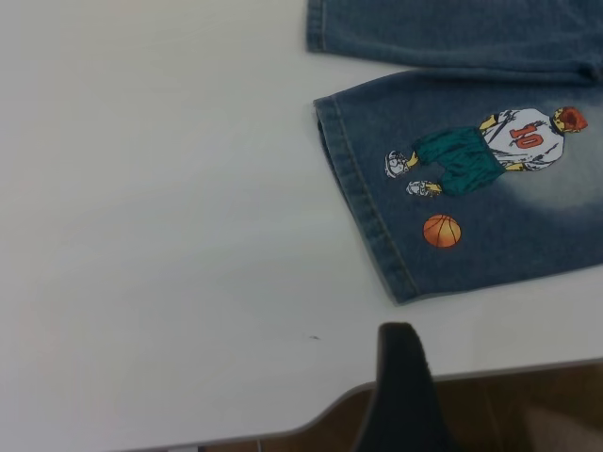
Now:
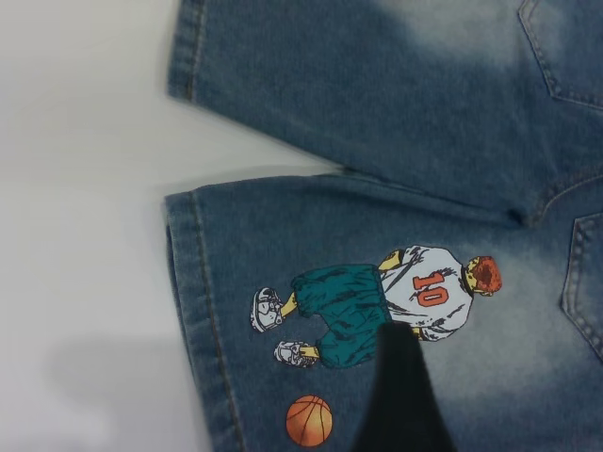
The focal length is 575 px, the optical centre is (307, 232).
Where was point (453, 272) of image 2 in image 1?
[543, 123]
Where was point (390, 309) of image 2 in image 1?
[494, 153]
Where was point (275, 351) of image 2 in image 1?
[407, 188]
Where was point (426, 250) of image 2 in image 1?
[517, 111]
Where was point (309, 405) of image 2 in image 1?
[439, 220]
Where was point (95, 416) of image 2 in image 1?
[288, 242]
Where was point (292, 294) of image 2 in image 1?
[413, 152]
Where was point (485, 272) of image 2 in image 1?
[570, 117]
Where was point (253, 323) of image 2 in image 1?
[387, 173]
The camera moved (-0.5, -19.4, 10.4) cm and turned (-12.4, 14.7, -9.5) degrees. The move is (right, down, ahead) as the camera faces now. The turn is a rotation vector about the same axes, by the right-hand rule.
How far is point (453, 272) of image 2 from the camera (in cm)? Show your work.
Match in image 1: (543, 123)
Lens distortion: small
Corrected for the turn = (543, 123) rotated by (12.4, -14.7, 9.5) degrees = (417, 29)
Parallax in y = 29 - 272 = -243 px
Pixels from centre = 29 - 232 = -203 px
Depth = (focal length * move down - pixels from centre * move ahead) / parallax = (575 * (-19.4) - (-203) * 10.4) / (-243) = (-11155 - (-2111.2)) / (-243) = -9043.8 / (-243) = 37.2 cm
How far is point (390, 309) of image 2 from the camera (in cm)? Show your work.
Match in image 1: (494, 153)
Lens distortion: small
Corrected for the turn = (494, 153) rotated by (12.4, -14.7, 9.5) degrees = (366, 48)
Parallax in y = 48 - 309 = -261 px
Pixels from centre = 48 - 232 = -184 px
Depth = (focal length * move down - pixels from centre * move ahead) / parallax = (575 * (-19.4) - (-184) * 10.4) / (-261) = (-11155 - (-1913.6)) / (-261) = -9241.4 / (-261) = 35.4 cm
